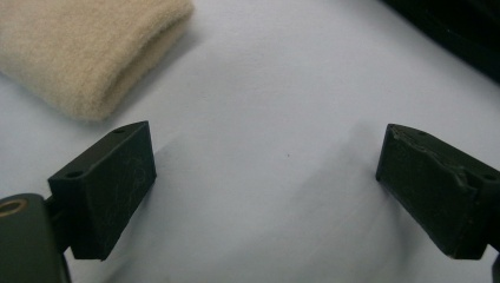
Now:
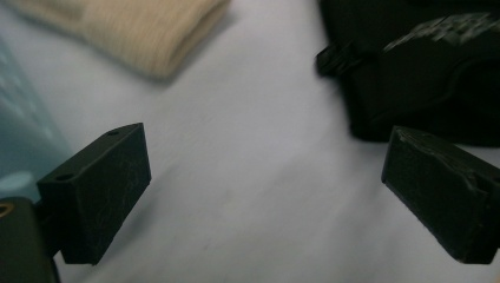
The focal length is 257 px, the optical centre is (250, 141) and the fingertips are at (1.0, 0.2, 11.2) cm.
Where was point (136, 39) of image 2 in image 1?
[56, 77]
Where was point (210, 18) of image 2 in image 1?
[158, 44]
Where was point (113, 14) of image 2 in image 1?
[31, 43]
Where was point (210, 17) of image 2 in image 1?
[158, 42]
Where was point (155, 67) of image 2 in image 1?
[81, 112]
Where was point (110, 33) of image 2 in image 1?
[26, 69]
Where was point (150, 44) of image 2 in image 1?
[73, 83]
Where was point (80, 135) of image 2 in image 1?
out of view
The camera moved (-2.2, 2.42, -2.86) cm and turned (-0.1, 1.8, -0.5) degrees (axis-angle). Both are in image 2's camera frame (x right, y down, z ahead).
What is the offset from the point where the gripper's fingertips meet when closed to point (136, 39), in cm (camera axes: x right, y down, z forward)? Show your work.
Match in image 1: (56, 77)
Lens distortion: small
With the camera's turn undone = (56, 77) rotated by (0.1, -1.8, 0.5) degrees = (44, 73)
Shift in x = 44 - 136 = -92 px
Pixels from centre = 44 - 250 = -206 px
Depth = (focal length * move right - pixels from centre * move ahead) / shift = (257 * (-2.2) - (-206) * (-2.86)) / (-92) = (-565.4 - 589.16) / (-92) = -1154.56 / (-92) = 12.5 cm
Right of the camera = (x - centre x) * depth / focal length = (136 - 250) * 12.5 / 257 = -5.5 cm
Down from the camera = (y - centre y) * depth / focal length = (39 - 141) * 12.5 / 257 = -5.0 cm
Offset = (right, down, depth) - fingertips = (-5.5, -5.0, 12.5) - (1.0, 0.2, 11.2) = (-6.5, -5.2, 1.3) cm
If I closed now, would that point be between the fingertips? no
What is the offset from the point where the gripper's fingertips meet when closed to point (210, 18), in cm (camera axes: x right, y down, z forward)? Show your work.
Match in image 1: (158, 44)
Lens distortion: small
With the camera's turn undone = (158, 44) rotated by (0.1, -1.8, 0.5) degrees = (150, 41)
Shift in x = 150 - 210 = -60 px
Pixels from centre = 150 - 250 = -100 px
Depth = (focal length * move right - pixels from centre * move ahead) / shift = (257 * (-2.2) - (-100) * (-2.86)) / (-60) = (-565.4 - 286) / (-60) = -851.4 / (-60) = 14.2 cm
Right of the camera = (x - centre x) * depth / focal length = (210 - 250) * 14.2 / 257 = -2.2 cm
Down from the camera = (y - centre y) * depth / focal length = (18 - 141) * 14.2 / 257 = -6.8 cm
Offset = (right, down, depth) - fingertips = (-2.2, -6.8, 14.2) - (1.0, 0.2, 11.2) = (-3.2, -7.0, 3.0) cm
If I closed now, would that point be between the fingertips? no
